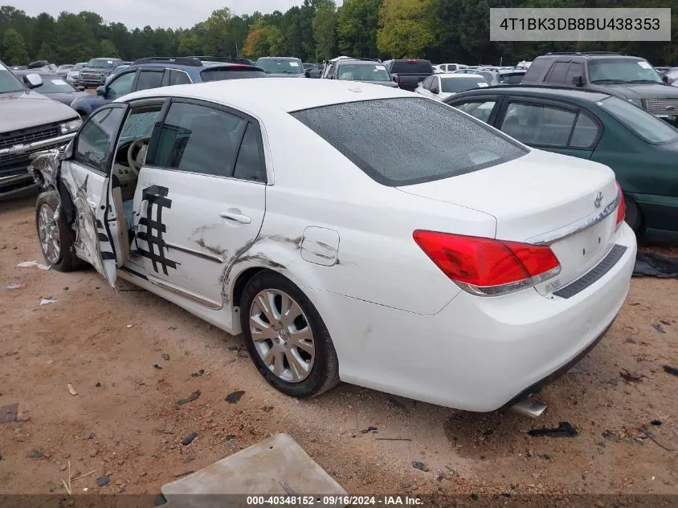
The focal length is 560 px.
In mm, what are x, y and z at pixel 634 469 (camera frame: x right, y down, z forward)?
(1339, 980, 2554)

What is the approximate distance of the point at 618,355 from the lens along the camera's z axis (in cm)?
351

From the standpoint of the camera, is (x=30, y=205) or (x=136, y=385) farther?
(x=30, y=205)

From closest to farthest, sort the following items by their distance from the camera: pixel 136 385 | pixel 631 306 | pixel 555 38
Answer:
pixel 136 385 → pixel 631 306 → pixel 555 38

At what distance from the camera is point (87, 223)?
4178mm

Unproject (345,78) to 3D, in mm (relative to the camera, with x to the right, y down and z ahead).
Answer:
(162, -4735, 15149)

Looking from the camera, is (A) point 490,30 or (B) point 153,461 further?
(A) point 490,30

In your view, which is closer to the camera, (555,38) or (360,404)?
(360,404)

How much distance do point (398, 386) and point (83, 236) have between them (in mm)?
3037

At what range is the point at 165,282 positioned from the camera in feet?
12.2

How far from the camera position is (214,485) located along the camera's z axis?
97.6 inches

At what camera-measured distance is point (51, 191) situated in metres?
4.98

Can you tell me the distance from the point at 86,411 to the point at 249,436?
3.21ft

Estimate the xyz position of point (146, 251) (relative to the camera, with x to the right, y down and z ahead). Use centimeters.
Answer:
(-129, -2, 378)

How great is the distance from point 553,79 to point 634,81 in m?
1.41

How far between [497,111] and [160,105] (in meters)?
3.45

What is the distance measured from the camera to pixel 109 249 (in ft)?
12.8

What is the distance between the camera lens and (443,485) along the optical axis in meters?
2.50

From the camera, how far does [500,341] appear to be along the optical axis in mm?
2215

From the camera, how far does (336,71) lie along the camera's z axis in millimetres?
15609

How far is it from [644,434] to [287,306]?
1897mm

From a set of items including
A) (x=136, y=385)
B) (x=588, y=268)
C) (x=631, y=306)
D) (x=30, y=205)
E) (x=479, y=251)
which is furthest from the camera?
(x=30, y=205)

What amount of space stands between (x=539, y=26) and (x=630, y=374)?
3934 cm
